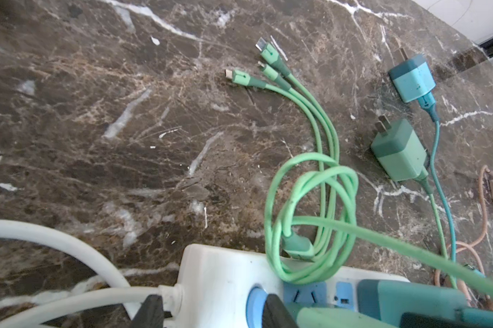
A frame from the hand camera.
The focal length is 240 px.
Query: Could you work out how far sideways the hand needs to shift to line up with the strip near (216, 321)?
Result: 0.3cm to the right.
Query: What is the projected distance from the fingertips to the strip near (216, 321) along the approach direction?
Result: 1.0cm.
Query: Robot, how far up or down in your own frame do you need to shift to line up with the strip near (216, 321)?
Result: 2.1cm down.
